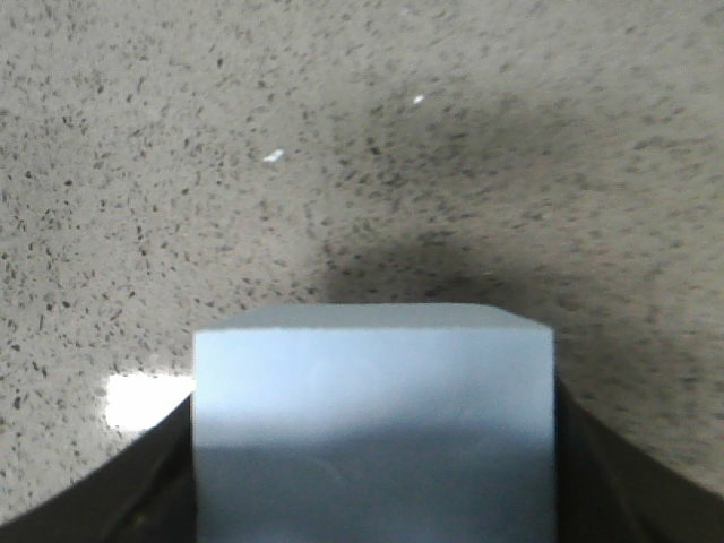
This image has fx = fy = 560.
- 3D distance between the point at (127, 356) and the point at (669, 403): 175mm
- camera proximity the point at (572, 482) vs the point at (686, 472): the point at (572, 482)
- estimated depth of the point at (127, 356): 185mm
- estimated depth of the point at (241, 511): 88mm
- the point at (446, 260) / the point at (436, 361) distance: 98mm
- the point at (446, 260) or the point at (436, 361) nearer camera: the point at (436, 361)
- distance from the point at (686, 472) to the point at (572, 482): 125mm
